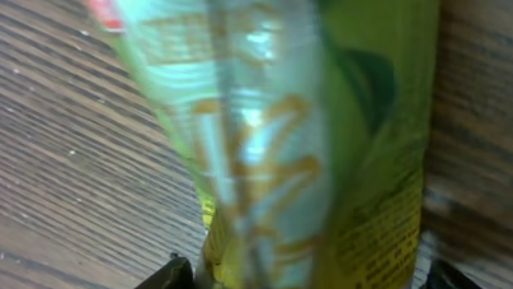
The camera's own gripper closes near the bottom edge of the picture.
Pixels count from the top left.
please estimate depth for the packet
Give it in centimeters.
6.2 cm
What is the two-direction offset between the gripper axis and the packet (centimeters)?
0.7 cm left and 6.3 cm up
